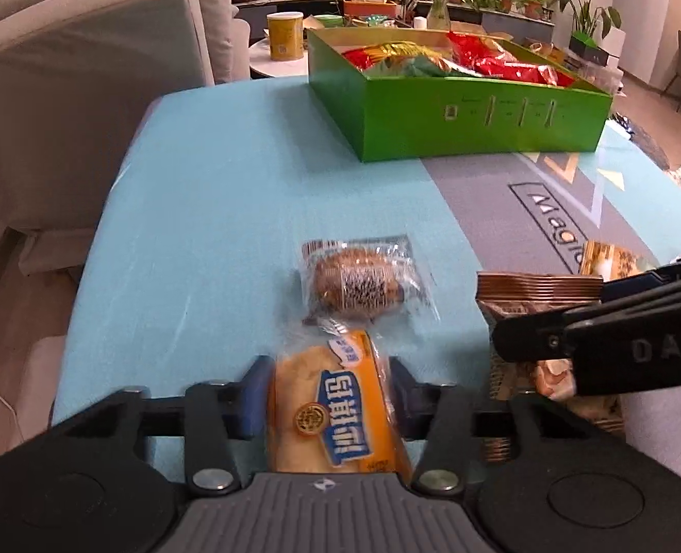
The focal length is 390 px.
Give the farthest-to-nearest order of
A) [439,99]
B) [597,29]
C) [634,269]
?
[597,29] > [439,99] > [634,269]

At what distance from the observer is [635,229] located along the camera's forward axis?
0.252m

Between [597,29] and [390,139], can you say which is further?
[597,29]

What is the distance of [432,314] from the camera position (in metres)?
0.191

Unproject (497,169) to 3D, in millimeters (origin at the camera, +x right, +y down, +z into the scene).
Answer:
(130, -88, 292)

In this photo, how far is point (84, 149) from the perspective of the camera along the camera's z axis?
1.548 ft

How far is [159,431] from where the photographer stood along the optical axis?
0.083 m

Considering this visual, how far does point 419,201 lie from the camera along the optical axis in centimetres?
25.6

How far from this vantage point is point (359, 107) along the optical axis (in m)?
0.265

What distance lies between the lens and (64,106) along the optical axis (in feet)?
1.234

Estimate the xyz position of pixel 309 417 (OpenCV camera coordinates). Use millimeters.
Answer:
(-10, 46, 119)

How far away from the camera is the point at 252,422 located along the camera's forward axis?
0.097 meters

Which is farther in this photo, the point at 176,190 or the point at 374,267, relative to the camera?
the point at 176,190

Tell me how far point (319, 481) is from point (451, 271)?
0.170 metres

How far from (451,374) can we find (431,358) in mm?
13

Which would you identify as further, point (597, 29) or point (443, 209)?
point (597, 29)

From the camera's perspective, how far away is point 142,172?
27.8cm

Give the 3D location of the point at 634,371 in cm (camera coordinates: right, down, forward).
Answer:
(8.3, 2.7, 8.3)

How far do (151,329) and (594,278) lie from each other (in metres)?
0.225

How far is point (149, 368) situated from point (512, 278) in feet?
0.566

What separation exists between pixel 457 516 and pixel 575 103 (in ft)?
1.211

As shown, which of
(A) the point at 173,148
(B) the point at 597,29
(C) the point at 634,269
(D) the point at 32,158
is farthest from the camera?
(B) the point at 597,29

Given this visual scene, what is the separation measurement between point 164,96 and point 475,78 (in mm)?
354
